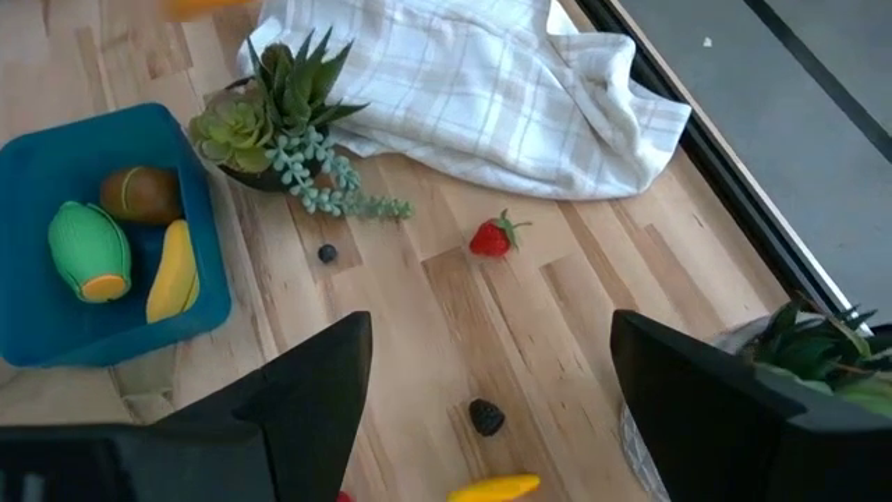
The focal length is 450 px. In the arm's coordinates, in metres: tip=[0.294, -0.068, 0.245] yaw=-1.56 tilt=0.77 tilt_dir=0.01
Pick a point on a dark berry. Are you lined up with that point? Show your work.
Dark berry: pixel (485, 416)
Spot straight below the gripper: (471, 410)
Offset right in the image ≈ 0.011 m
Offset up in the image ≈ -0.004 m
Image right, in the arm's axes = (cos(yaw), sin(yaw)) = (cos(-1.56), sin(-1.56)) = (0.011, -1.000)
Image up, in the arm's axes = (-sin(yaw), cos(yaw)) = (1.000, 0.011)
Move = offset right × image right + offset up × image up = 0.011 × (0.011, -1.000) + (-0.004) × (1.000, 0.011) = (-0.004, -0.011) m
New position = tip + move = (0.294, -0.068) + (-0.004, -0.011) = (0.290, -0.079) m
Distance to move = √((-0.004)² + (-0.011)²) = 0.012 m
Lined up (within 0.02 m)? 0.012 < 0.02, so yes
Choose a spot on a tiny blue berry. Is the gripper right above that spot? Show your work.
Tiny blue berry: pixel (325, 254)
Spot straight below the gripper: (471, 410)
Offset right in the image ≈ -0.121 m
Offset up in the image ≈ 0.122 m
Image right, in the arm's axes = (cos(yaw), sin(yaw)) = (cos(-1.56), sin(-1.56)) = (0.011, -1.000)
Image up, in the arm's axes = (-sin(yaw), cos(yaw)) = (1.000, 0.011)
Move = offset right × image right + offset up × image up = -0.121 × (0.011, -1.000) + 0.122 × (1.000, 0.011) = (0.121, 0.122) m
New position = tip + move = (0.294, -0.068) + (0.121, 0.122) = (0.415, 0.054) m
Distance to move = √(0.121² + 0.122²) = 0.172 m
Lined up (within 0.02 m)? 0.172 ≥ 0.02, so no
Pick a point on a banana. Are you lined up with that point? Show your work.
Banana: pixel (173, 272)
Spot straight below the gripper: (471, 410)
Offset right in the image ≈ -0.228 m
Offset up in the image ≈ 0.097 m
Image right, in the arm's axes = (cos(yaw), sin(yaw)) = (cos(-1.56), sin(-1.56)) = (0.011, -1.000)
Image up, in the arm's axes = (-sin(yaw), cos(yaw)) = (1.000, 0.011)
Move = offset right × image right + offset up × image up = -0.228 × (0.011, -1.000) + 0.097 × (1.000, 0.011) = (0.094, 0.229) m
New position = tip + move = (0.294, -0.068) + (0.094, 0.229) = (0.388, 0.161) m
Distance to move = √(0.094² + 0.229²) = 0.248 m
Lined up (within 0.02 m)? 0.248 ≥ 0.02, so no
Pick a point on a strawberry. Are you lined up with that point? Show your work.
Strawberry: pixel (489, 237)
Spot straight below the gripper: (471, 410)
Offset right in the image ≈ 0.016 m
Offset up in the image ≈ 0.133 m
Image right, in the arm's axes = (cos(yaw), sin(yaw)) = (cos(-1.56), sin(-1.56)) = (0.011, -1.000)
Image up, in the arm's axes = (-sin(yaw), cos(yaw)) = (1.000, 0.011)
Move = offset right × image right + offset up × image up = 0.016 × (0.011, -1.000) + 0.133 × (1.000, 0.011) = (0.133, -0.015) m
New position = tip + move = (0.294, -0.068) + (0.133, -0.015) = (0.427, -0.083) m
Distance to move = √(0.133² + (-0.015)²) = 0.134 m
Lined up (within 0.02 m)? 0.134 ≥ 0.02, so no
